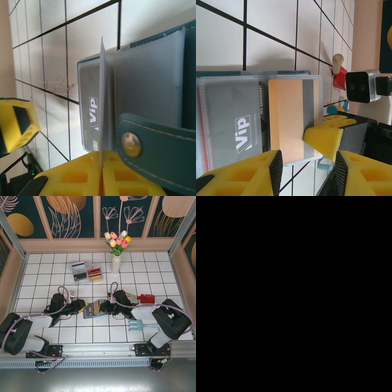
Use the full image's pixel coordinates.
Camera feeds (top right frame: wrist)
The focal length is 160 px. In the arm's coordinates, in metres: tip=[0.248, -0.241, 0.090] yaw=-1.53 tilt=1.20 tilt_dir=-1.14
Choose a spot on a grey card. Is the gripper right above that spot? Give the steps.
Grey card: pixel (232, 123)
Where the gripper would land: (224, 141)
Offset right in the picture ≈ 0.007 m
Offset up in the picture ≈ 0.012 m
Picture right, in the arm's axes = (cos(yaw), sin(yaw)) = (cos(-1.53), sin(-1.53)) = (0.041, -0.999)
Picture up, in the arm's axes = (-sin(yaw), cos(yaw)) = (0.999, 0.041)
Move = offset right * picture right + offset up * picture up = 0.007 * (0.041, -0.999) + 0.012 * (0.999, 0.041) = (0.012, -0.007) m
Target = tip + move = (0.248, -0.241) + (0.012, -0.007) = (0.260, -0.248) m
Distance to move = sqrt(0.012^2 + (-0.007)^2) = 0.014 m
Lined up (within 0.02 m)? 0.014 < 0.02, so yes
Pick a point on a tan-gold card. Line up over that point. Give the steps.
Tan-gold card: pixel (291, 118)
Where the gripper would land: (224, 141)
Offset right in the picture ≈ 0.058 m
Offset up in the picture ≈ 0.007 m
Picture right, in the arm's axes = (cos(yaw), sin(yaw)) = (cos(-1.53), sin(-1.53)) = (0.041, -0.999)
Picture up, in the arm's axes = (-sin(yaw), cos(yaw)) = (0.999, 0.041)
Move = offset right * picture right + offset up * picture up = 0.058 * (0.041, -0.999) + 0.007 * (0.999, 0.041) = (0.009, -0.058) m
Target = tip + move = (0.248, -0.241) + (0.009, -0.058) = (0.257, -0.299) m
Distance to move = sqrt(0.009^2 + (-0.058)^2) = 0.059 m
Already lined up (within 0.02 m)? 0.059 >= 0.02, so no
